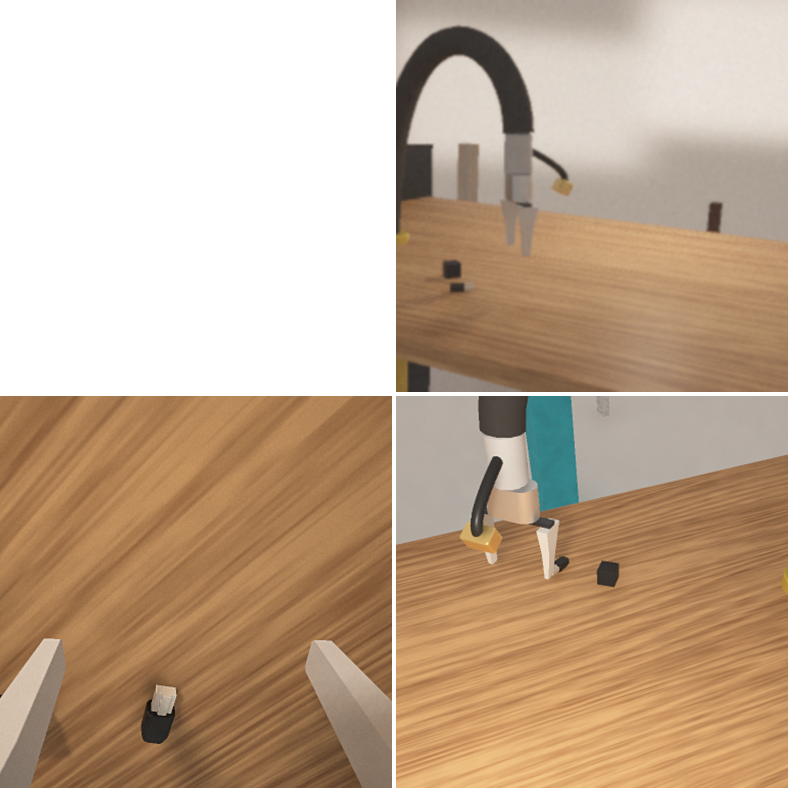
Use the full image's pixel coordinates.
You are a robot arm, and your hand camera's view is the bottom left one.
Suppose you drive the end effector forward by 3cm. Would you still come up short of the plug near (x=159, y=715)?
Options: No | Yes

Yes

